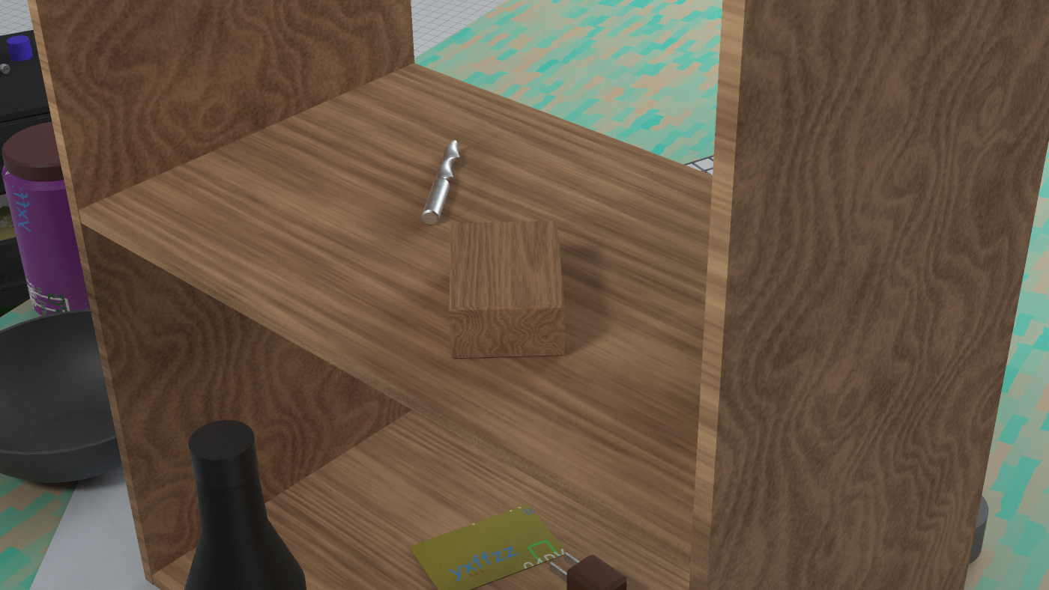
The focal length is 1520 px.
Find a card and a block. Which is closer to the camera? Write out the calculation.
Card: pixel (488, 550), depth ≈ 96.1 cm
Block: pixel (506, 290), depth ≈ 68.0 cm
Depths: 68.0 < 96.1
Answer: block
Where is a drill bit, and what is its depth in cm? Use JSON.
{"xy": [440, 186], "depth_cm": 80.4}
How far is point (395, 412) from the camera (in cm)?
107.5
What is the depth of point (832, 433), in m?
0.615
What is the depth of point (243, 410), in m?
0.958
